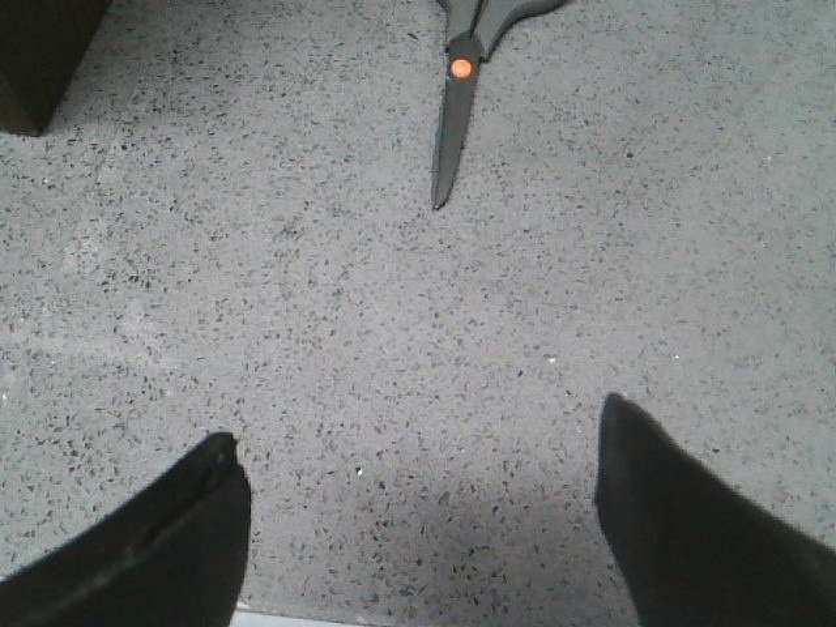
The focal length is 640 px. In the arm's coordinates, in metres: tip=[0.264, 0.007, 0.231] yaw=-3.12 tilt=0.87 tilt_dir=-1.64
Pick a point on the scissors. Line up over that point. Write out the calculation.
Scissors: at (477, 22)
Where the gripper would land: (395, 562)
Offset right in the image ≈ 0.041 m
Offset up in the image ≈ 0.259 m
Image right, in the arm's axes = (cos(yaw), sin(yaw)) = (cos(-3.12), sin(-3.12)) = (-1.000, -0.022)
Image up, in the arm's axes = (-sin(yaw), cos(yaw)) = (0.022, -1.000)
Move = offset right × image right + offset up × image up = 0.041 × (-1.000, -0.022) + 0.259 × (0.022, -1.000) = (-0.035, -0.260) m
Target = tip + move = (0.264, 0.007) + (-0.035, -0.260) = (0.229, -0.253) m
Length of the move = √((-0.035)² + (-0.260)²) = 0.262 m
Lined up already (within 0.02 m)? 0.262 ≥ 0.02, so no
